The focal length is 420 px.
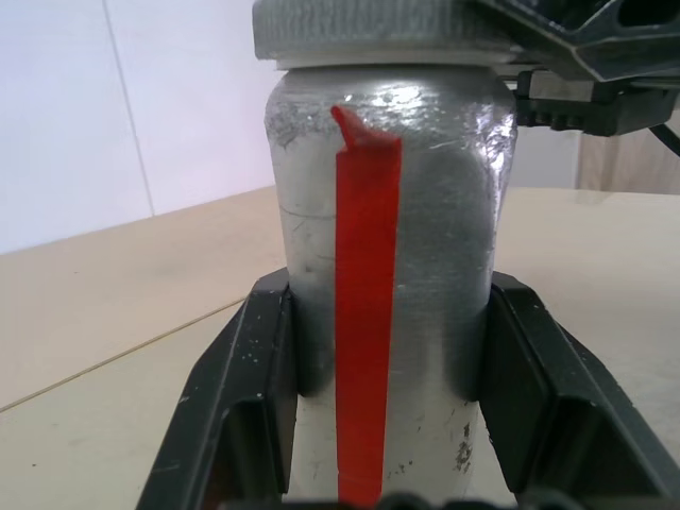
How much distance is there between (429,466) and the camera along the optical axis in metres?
0.085

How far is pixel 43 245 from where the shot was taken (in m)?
0.531

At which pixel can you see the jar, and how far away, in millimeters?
[389, 267], 66 millimeters

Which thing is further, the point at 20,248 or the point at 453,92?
the point at 20,248

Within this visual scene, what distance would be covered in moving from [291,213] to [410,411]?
43mm

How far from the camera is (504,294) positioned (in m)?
0.077

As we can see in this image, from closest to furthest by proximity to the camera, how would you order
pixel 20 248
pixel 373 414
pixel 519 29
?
pixel 519 29
pixel 373 414
pixel 20 248

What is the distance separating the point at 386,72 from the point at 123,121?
0.633 metres

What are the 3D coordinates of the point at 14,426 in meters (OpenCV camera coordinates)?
(-0.162, 0.085, 0.206)

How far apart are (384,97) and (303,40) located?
1.4cm

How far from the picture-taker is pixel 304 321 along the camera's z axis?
0.078m

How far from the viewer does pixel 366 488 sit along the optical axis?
84 millimetres

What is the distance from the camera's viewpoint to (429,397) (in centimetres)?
7.7

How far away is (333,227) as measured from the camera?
0.218ft

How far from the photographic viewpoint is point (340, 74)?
0.062 meters

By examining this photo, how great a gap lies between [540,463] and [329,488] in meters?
0.046

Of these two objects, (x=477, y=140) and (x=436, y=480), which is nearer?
(x=477, y=140)

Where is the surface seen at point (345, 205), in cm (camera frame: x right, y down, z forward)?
(0.1, -0.8, 6.4)
